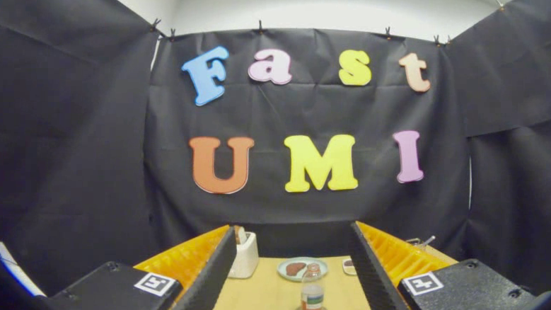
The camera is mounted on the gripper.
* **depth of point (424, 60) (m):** 1.080
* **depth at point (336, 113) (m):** 1.090
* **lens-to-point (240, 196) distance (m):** 1.041
